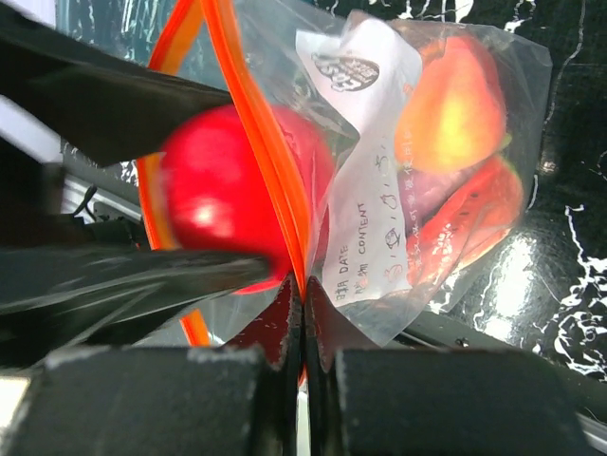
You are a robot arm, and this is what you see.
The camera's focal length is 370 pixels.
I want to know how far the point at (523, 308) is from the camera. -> 29.9 centimeters.
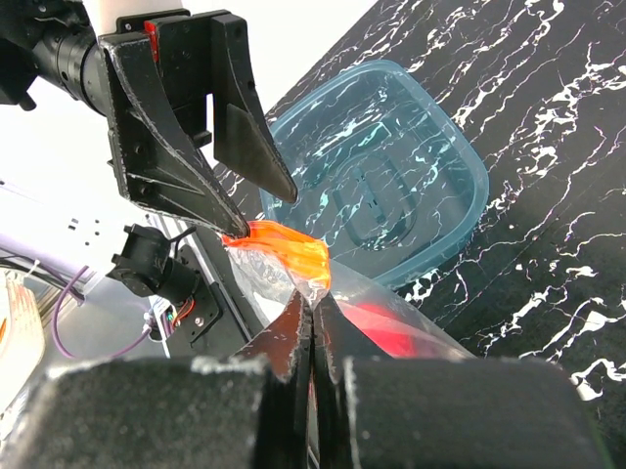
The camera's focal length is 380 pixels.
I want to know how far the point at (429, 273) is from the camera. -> 43.6 centimeters.
